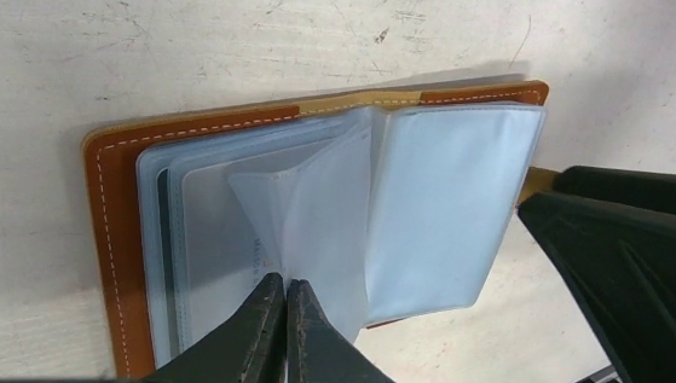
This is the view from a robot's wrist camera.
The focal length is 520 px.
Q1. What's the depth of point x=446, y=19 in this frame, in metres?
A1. Roughly 0.168m.

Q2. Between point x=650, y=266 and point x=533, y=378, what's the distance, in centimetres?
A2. Roughly 27.3cm.

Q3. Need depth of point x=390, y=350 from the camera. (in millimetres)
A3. Roughly 257mm.

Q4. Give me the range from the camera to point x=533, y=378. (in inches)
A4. Roughly 16.3in.

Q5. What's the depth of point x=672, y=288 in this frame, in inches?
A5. Roughly 6.8in.

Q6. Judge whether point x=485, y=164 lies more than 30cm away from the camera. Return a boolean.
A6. False

